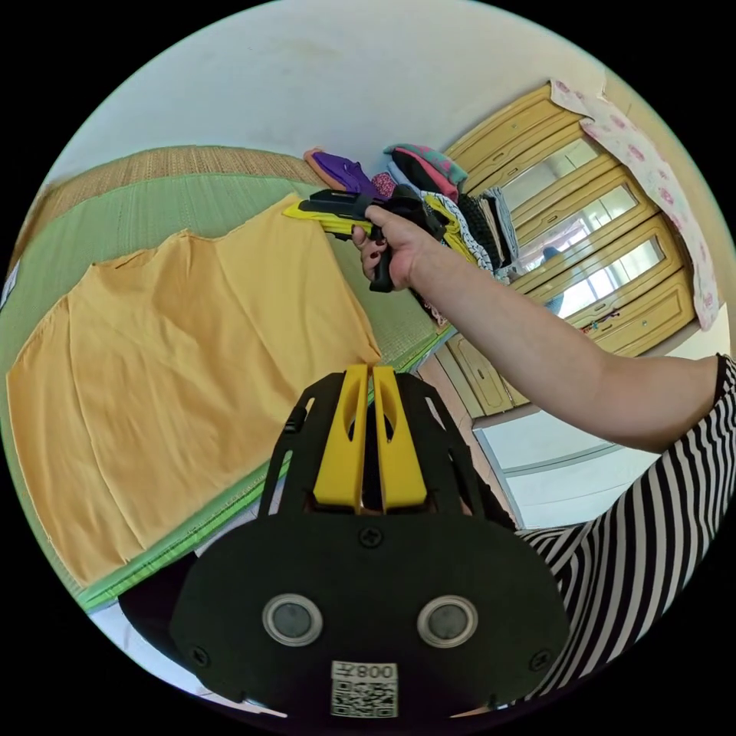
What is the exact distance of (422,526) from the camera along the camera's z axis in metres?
0.05

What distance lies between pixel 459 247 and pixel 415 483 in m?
1.07

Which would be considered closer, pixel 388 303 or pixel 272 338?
pixel 272 338

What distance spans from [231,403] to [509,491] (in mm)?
3620

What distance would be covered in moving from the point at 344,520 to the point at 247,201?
1.04 m

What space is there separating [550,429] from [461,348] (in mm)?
1376

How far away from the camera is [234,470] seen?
31.7cm

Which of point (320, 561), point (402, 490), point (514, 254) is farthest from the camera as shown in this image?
point (514, 254)

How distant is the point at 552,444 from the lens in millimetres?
1879

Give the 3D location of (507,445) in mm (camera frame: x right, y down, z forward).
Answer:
(1728, 878, 2308)

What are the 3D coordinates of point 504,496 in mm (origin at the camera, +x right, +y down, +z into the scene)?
(1993, 1781, 2535)

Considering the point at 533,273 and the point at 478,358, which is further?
the point at 478,358

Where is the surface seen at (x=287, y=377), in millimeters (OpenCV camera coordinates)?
(-182, 4, 461)

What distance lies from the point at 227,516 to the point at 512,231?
210.6 centimetres

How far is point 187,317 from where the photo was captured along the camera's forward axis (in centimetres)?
34.6

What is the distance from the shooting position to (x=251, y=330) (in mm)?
447

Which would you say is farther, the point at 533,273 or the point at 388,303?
the point at 533,273

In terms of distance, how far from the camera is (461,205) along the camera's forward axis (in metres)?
1.30

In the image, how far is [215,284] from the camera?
0.42 metres

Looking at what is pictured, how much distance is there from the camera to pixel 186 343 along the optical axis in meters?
0.33

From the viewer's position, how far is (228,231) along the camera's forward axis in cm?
51.9

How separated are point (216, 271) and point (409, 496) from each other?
24.36 inches

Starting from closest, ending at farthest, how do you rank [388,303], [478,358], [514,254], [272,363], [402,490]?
[402,490], [272,363], [388,303], [514,254], [478,358]
